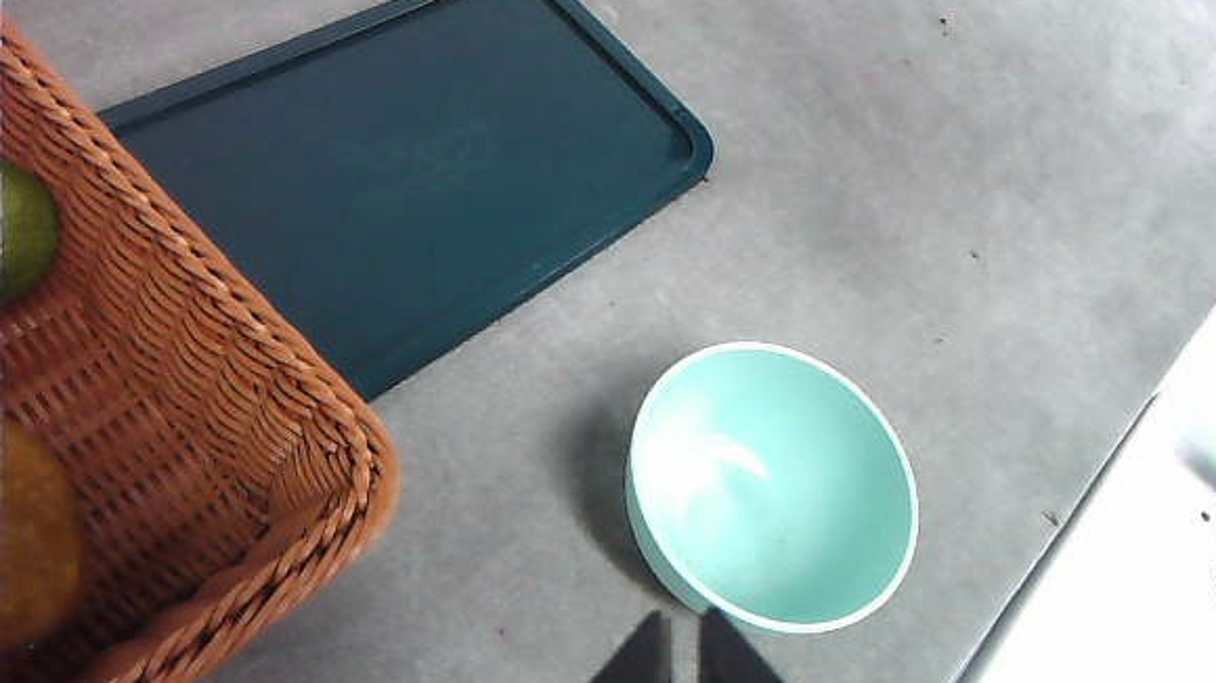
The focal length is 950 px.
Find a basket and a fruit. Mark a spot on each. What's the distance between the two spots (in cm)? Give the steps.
Basket: pixel (231, 466), depth ≈ 33.6 cm
Fruit: pixel (38, 512), depth ≈ 27.4 cm
Gap in the image plane ≈ 2.8 cm
Depth gap = 33.6 − 27.4 = 6.2 cm
Distance = √(gap in the image plane² + depth gap²) = √(2.8² + 6.2²) = 6.8 cm
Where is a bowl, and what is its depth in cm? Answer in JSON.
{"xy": [770, 497], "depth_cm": 42.3}
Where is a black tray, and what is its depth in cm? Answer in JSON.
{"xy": [407, 166], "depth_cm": 43.1}
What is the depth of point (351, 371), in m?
0.376
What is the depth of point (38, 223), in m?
0.318
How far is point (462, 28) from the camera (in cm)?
48.4
